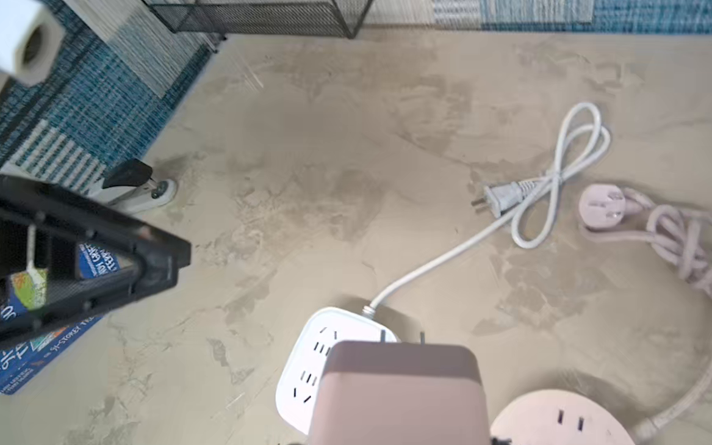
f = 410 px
**Say which is nearer to the lens: pixel (377, 259) or pixel (297, 133).**
pixel (377, 259)

**Is pixel (433, 303) or pixel (0, 62) the nearer one?**
pixel (0, 62)

**Give me the depth of pixel (673, 49). Use centimeters.**
38.9 centimetres

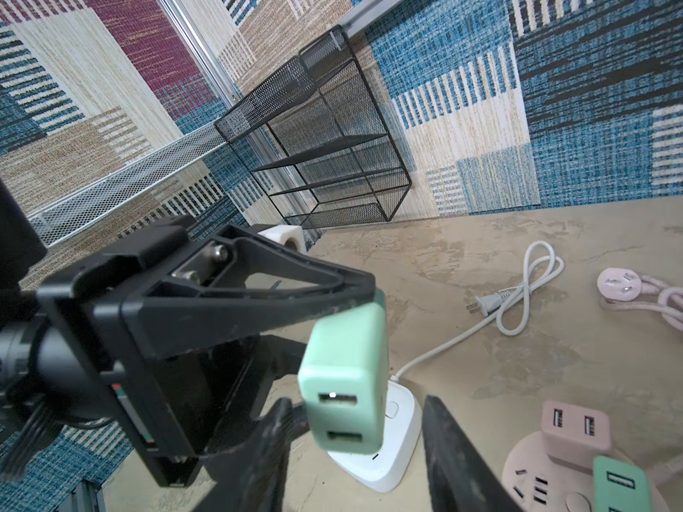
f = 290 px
**Say which is nearer to the lens: pixel (475, 72) or pixel (386, 135).**
pixel (475, 72)

**Is pixel (84, 204) or pixel (524, 70) the nearer one?**
pixel (524, 70)

**Give me the depth of pixel (165, 100). Use centimeters.**
69.2 centimetres

